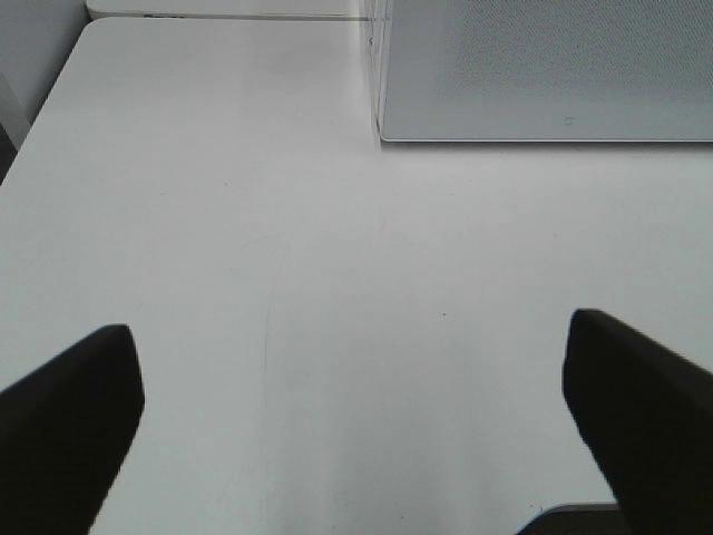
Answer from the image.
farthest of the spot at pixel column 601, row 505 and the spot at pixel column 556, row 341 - The spot at pixel column 556, row 341.
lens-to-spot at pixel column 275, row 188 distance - 51.8 cm.
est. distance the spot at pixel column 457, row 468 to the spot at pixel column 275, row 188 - 29.1 cm.
